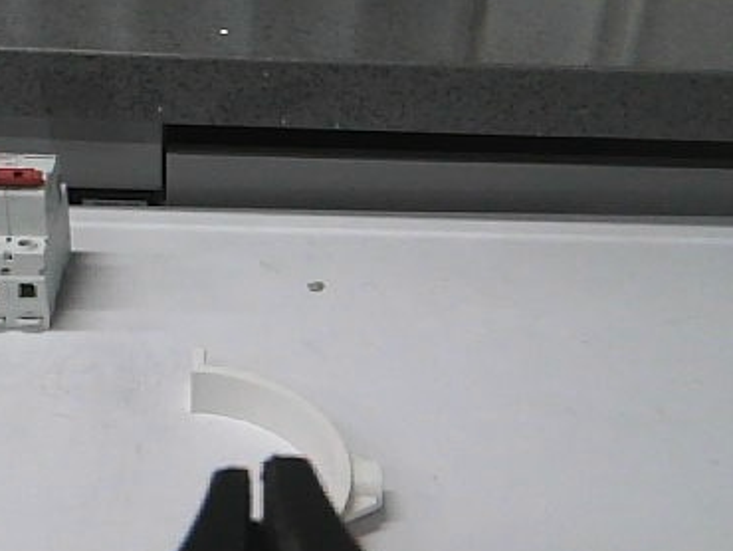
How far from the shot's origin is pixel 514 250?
0.57 meters

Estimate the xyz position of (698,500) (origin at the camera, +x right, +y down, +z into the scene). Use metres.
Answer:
(0.127, 0.087, 0.398)

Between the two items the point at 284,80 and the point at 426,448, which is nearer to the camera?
the point at 426,448

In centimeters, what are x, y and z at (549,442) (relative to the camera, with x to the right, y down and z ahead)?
(7.5, 6.9, 41.7)

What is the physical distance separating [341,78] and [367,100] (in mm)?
19

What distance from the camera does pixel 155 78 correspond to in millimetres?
520

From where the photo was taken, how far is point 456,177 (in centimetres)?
59.6

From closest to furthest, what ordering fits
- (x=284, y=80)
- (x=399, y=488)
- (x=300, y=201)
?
(x=399, y=488) → (x=284, y=80) → (x=300, y=201)

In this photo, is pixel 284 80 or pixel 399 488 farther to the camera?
pixel 284 80

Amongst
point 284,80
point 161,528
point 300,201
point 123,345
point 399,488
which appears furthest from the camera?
point 300,201

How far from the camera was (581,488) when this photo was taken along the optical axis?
0.39 metres

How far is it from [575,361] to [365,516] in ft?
0.50

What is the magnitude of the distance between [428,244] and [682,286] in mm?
135

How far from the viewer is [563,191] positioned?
610 millimetres

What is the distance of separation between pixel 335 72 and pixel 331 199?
0.09 m

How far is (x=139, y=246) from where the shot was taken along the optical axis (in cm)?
52.9

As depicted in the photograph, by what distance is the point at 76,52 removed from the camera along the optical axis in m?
0.51

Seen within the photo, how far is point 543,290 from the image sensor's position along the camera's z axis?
531 millimetres

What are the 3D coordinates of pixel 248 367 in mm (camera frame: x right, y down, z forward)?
(-53, 42, 441)

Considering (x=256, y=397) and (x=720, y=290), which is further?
(x=720, y=290)

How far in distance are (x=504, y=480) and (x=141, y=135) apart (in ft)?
0.94

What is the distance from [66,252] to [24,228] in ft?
0.20

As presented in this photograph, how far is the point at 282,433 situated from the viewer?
39.8 cm
